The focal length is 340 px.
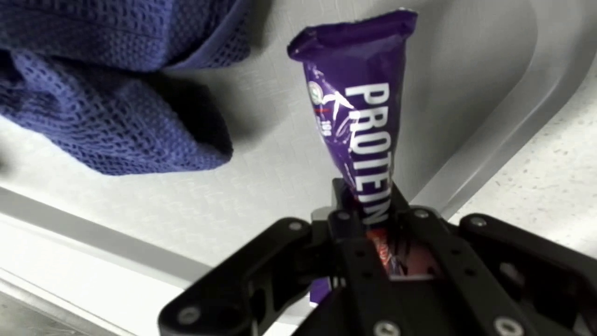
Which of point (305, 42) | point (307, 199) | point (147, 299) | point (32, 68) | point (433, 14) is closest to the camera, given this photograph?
point (305, 42)

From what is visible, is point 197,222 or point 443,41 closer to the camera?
point 443,41

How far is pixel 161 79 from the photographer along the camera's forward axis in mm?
191

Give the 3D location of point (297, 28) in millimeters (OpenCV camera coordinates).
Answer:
(-2, -71, 179)

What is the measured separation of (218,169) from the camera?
0.231 meters

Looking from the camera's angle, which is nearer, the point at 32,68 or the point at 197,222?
the point at 32,68

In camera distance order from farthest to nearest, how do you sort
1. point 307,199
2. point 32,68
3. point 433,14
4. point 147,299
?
point 147,299 > point 307,199 > point 433,14 > point 32,68

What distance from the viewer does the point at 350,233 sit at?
0.373ft

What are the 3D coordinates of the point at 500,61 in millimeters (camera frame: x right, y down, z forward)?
(107, -55, 183)

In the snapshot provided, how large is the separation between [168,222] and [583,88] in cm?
28.1

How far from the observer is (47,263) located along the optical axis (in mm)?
298

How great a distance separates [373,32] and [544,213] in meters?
0.209

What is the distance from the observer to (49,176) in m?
0.242

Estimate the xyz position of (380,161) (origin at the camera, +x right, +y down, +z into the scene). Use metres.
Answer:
(0.030, -0.001, 0.129)

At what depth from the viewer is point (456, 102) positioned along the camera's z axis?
19.7 cm

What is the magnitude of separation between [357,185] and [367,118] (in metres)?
0.028

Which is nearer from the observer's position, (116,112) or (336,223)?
(336,223)

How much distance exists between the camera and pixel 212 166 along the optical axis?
0.185 m

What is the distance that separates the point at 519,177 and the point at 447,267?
170 mm

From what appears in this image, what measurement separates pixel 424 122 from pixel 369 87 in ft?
0.342

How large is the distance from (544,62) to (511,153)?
5.0cm

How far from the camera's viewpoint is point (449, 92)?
193 mm

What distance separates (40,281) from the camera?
0.313 m
